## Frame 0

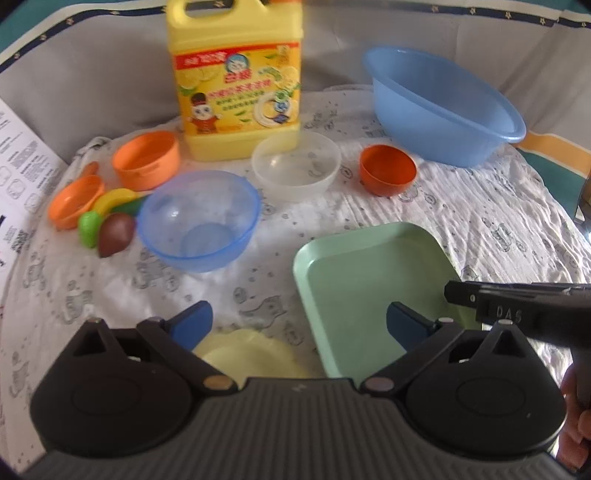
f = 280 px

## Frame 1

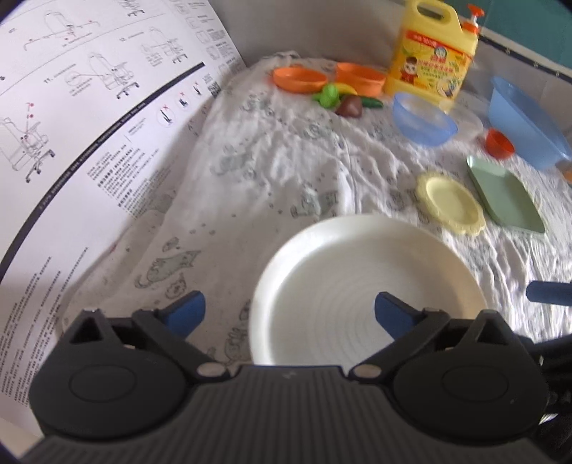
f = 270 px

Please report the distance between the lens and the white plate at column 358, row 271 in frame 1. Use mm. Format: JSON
{"answer_mm": 201}

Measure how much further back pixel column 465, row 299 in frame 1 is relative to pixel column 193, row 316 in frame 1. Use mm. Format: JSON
{"answer_mm": 58}

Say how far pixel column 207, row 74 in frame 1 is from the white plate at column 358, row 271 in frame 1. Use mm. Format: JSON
{"answer_mm": 423}

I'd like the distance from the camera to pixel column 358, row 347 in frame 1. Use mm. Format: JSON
{"answer_mm": 162}

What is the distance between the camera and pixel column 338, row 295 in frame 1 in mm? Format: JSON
{"answer_mm": 190}

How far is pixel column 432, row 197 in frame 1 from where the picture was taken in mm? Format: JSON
{"answer_mm": 269}

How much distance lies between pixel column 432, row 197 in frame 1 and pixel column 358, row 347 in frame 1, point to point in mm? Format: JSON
{"answer_mm": 196}

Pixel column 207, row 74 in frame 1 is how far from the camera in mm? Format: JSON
{"answer_mm": 403}

